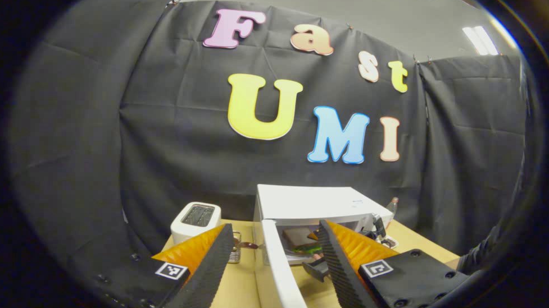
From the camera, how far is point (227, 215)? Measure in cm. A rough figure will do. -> 79 cm.
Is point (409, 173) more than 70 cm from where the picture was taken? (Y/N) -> Y.
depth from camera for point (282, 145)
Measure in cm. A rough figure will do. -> 83 cm.
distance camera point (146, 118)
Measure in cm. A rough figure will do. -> 64 cm.
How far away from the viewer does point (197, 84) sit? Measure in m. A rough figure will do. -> 0.69 m.
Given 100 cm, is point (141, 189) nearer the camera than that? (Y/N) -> Y.
